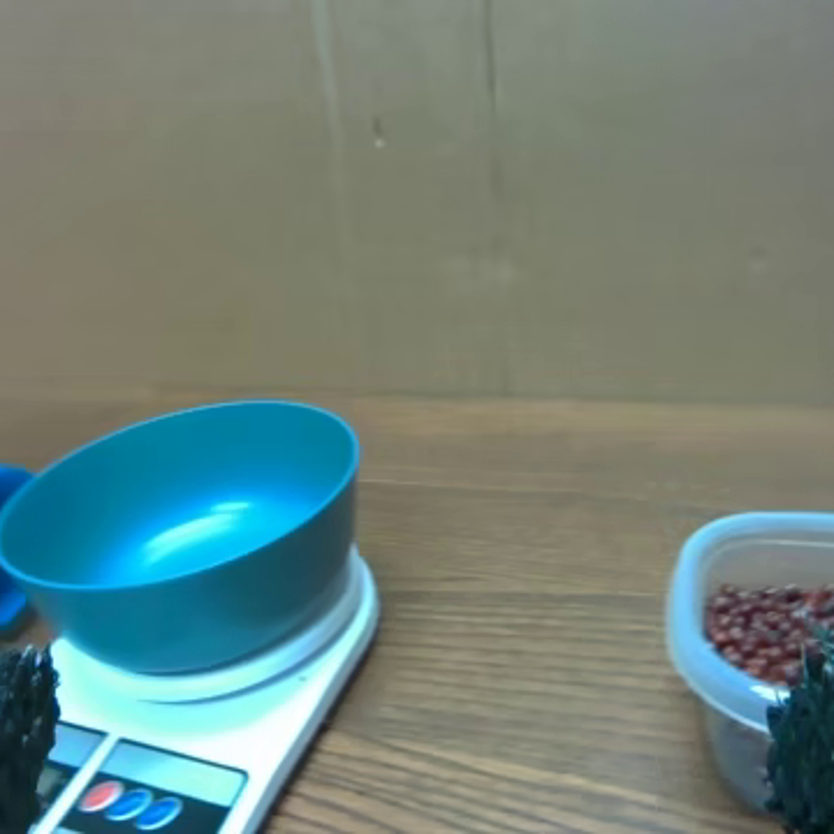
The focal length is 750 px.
Question: Which way is the white scale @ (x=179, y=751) from the fingertips, left or right, and how far?
Answer: 10 centimeters left, more or less.

Question: What advance is still needed to bring the fingertips level with the bright blue bowl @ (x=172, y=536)?
Answer: 28 centimeters or so.

Question: what's the forward distance to the white scale from the fingertips along the approach axis
Answer: About 15 centimeters.

